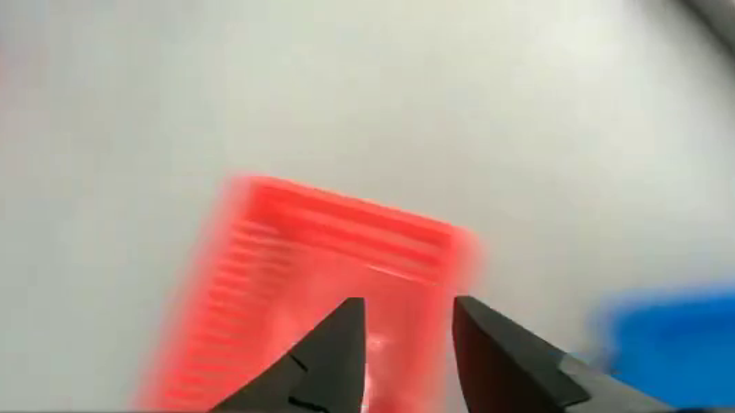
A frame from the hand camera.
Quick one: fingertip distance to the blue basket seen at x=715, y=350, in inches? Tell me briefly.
About 7.8 inches from the blue basket seen at x=715, y=350.
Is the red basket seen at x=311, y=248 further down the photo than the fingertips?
No.
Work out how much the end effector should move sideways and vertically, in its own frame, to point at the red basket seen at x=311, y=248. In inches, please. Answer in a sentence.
To center the red basket seen at x=311, y=248 on the tool axis, the gripper moves 2.1 inches to the left and 1.6 inches down.
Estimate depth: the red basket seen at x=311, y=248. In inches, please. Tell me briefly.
Approximately 10.8 inches.
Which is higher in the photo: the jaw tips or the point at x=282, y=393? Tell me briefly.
The jaw tips are higher in the photo.
